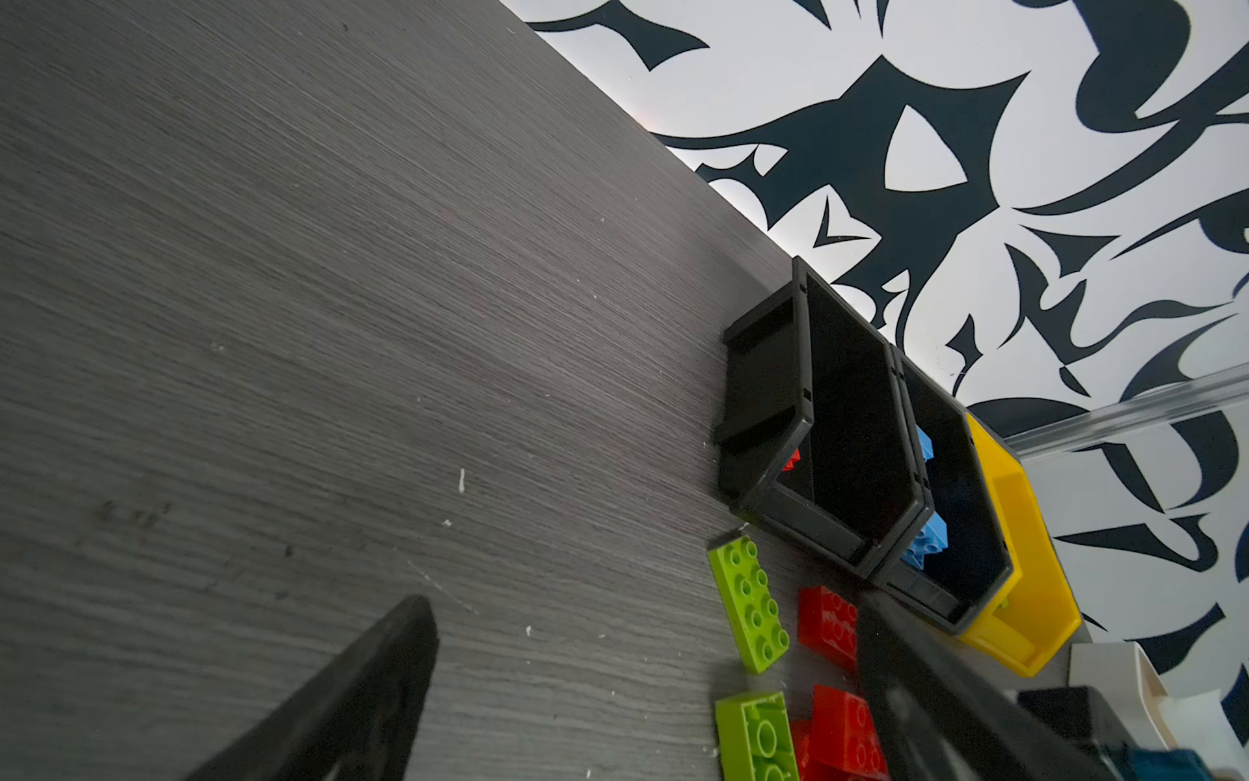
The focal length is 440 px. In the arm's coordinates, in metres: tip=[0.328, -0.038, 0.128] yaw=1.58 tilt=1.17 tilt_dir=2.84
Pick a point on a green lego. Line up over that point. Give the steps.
Green lego: at (761, 638)
Where the gripper would land: (465, 658)
Gap right in the image ≈ 0.162 m
Gap up in the image ≈ 0.013 m
Image right, in the arm's axes = (cos(yaw), sin(yaw)) = (cos(1.58), sin(1.58)) = (-0.009, 1.000)
Image up, in the arm's axes = (-sin(yaw), cos(yaw)) = (-1.000, -0.009)
Move = gap right × image right + gap up × image up = 0.162 × (-0.009, 1.000) + 0.013 × (-1.000, -0.009) = (-0.014, 0.162) m
New position = tip + move = (0.328, -0.038) + (-0.014, 0.162) = (0.314, 0.124) m
Distance to move = √((-0.014)² + 0.162²) = 0.163 m
Already lined up (within 0.02 m)? 0.163 ≥ 0.02, so no
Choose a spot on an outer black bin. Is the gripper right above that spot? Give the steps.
Outer black bin: at (800, 386)
Where the gripper would land: (465, 658)
Gap right in the image ≈ 0.141 m
Gap up in the image ≈ 0.127 m
Image right, in the arm's axes = (cos(yaw), sin(yaw)) = (cos(1.58), sin(1.58)) = (-0.009, 1.000)
Image up, in the arm's axes = (-sin(yaw), cos(yaw)) = (-1.000, -0.009)
Move = gap right × image right + gap up × image up = 0.141 × (-0.009, 1.000) + 0.127 × (-1.000, -0.009) = (-0.128, 0.140) m
New position = tip + move = (0.328, -0.038) + (-0.128, 0.140) = (0.200, 0.102) m
Distance to move = √((-0.128)² + 0.140²) = 0.190 m
Lined up (within 0.02 m)? 0.190 ≥ 0.02, so no
